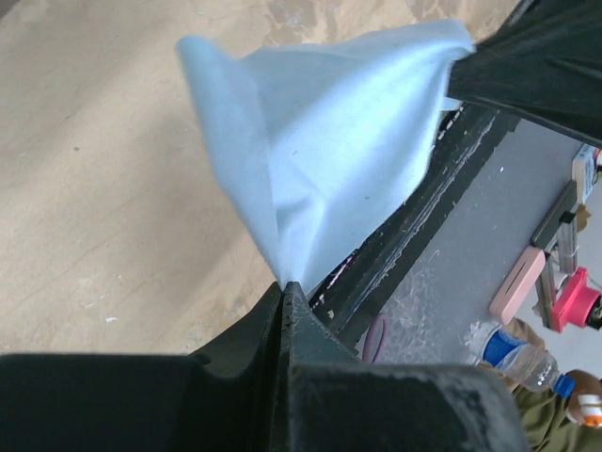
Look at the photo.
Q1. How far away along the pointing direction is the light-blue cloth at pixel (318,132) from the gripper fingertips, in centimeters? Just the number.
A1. 3.8

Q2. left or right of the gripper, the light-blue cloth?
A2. right

